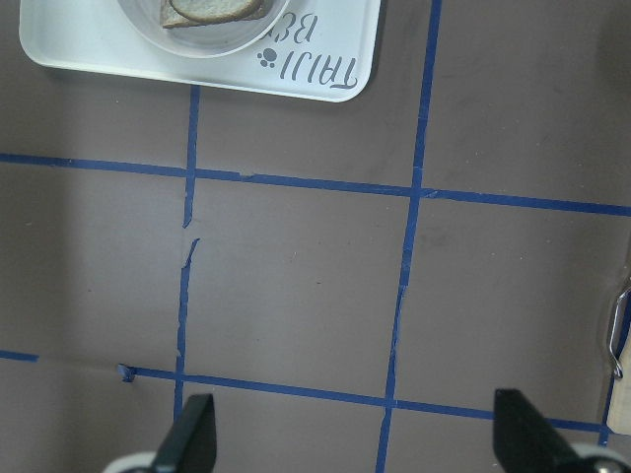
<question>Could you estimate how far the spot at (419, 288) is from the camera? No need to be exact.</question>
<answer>The depth is 50 centimeters.</answer>
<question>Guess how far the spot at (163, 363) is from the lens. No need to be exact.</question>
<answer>Maybe 54 centimeters.</answer>
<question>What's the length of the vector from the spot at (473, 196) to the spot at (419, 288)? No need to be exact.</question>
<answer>The distance is about 11 centimeters.</answer>
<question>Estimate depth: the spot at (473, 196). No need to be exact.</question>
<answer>It's roughly 48 centimeters from the lens.</answer>
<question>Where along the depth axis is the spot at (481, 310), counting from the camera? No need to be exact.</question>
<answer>Roughly 50 centimeters from the viewpoint.</answer>
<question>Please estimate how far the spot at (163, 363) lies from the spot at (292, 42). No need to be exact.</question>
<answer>It comes to 39 centimeters.</answer>
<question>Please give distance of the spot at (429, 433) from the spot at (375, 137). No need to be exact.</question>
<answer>My estimate is 34 centimeters.</answer>
